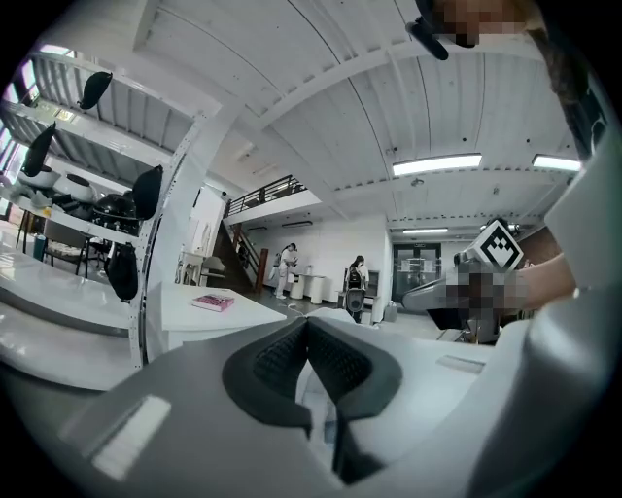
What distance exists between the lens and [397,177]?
2318mm

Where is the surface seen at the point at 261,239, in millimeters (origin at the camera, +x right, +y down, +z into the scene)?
(-1885, -285, 5834)

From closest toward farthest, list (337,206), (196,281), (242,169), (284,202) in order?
(196,281) < (337,206) < (284,202) < (242,169)

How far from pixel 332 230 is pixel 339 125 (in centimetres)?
294.6

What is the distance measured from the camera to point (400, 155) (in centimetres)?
182.0

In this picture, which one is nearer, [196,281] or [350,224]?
[196,281]

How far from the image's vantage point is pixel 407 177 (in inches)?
87.13

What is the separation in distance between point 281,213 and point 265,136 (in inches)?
99.52

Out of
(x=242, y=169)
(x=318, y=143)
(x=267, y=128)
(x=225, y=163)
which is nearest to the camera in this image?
(x=267, y=128)

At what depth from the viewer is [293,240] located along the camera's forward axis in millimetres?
4979

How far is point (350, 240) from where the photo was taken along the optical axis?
392.8 cm

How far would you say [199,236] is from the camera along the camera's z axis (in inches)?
126.68

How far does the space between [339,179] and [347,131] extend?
109.4 centimetres

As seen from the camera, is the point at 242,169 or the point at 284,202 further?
the point at 242,169

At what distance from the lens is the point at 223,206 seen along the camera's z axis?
3027 millimetres

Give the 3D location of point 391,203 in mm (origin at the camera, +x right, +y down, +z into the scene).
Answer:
(2020, -1047, 3220)

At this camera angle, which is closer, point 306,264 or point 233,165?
point 306,264

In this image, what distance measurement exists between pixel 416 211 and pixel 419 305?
4256 millimetres

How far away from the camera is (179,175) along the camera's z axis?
3.010 ft

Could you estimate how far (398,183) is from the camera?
231.0 centimetres

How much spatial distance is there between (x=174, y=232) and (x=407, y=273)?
6.412m

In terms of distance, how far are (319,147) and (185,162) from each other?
6.020ft

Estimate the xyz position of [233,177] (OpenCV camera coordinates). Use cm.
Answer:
(-348.7, -325.5, 609.9)
